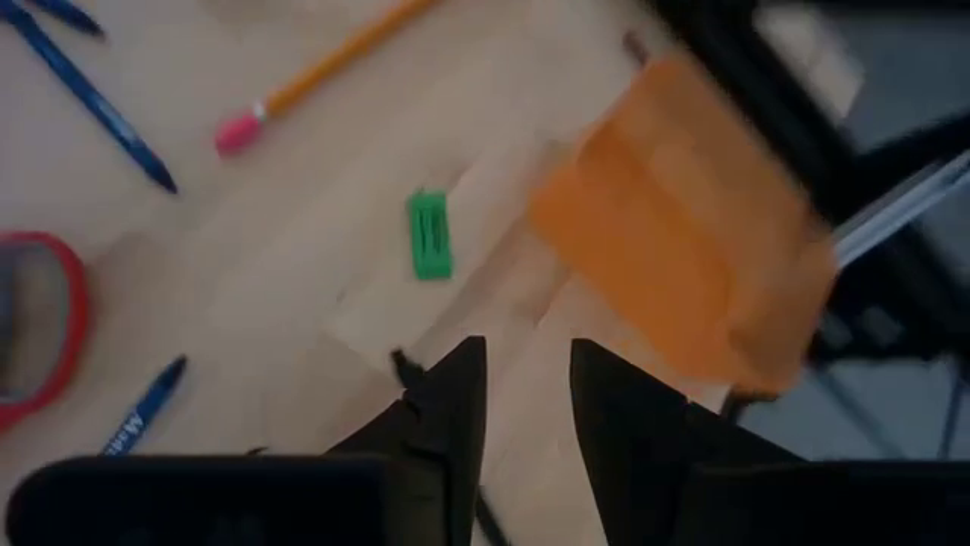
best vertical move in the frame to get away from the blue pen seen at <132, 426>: up
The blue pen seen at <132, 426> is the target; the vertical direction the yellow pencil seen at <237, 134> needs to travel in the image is down.
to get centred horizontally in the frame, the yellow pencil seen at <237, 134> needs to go right.
